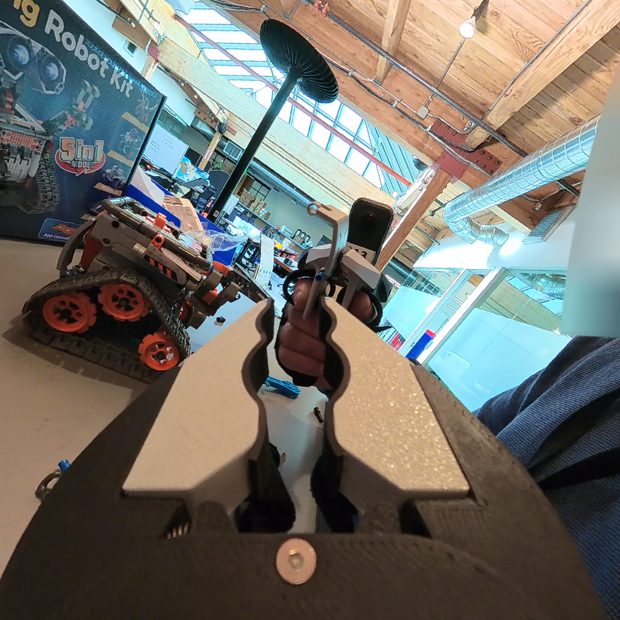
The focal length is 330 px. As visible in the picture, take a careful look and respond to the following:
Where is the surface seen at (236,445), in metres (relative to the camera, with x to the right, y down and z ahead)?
(-0.016, 0.030, 0.068)

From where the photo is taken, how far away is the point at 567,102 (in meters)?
2.918

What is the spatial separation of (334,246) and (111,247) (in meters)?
0.192

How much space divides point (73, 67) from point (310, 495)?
1.506ft

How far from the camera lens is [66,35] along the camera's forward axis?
1.003 ft

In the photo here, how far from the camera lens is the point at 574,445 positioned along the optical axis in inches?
10.09

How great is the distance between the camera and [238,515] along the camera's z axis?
0.198 meters

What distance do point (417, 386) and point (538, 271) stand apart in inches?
162.51

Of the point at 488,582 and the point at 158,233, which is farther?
the point at 158,233

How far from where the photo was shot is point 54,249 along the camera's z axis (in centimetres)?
38.9

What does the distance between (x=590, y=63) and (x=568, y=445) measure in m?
3.447

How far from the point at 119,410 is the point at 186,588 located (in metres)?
0.230

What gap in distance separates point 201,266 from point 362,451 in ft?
0.852

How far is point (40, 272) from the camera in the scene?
0.329 metres

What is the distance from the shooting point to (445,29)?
3117 millimetres

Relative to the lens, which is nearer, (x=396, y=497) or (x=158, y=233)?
(x=396, y=497)

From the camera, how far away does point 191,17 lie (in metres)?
4.930

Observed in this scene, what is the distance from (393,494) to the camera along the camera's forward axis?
0.060 metres

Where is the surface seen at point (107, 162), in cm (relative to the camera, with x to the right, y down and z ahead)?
(-24.9, -17.9, 40.5)

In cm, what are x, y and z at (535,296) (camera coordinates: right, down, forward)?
(257.3, -13.5, 386.9)
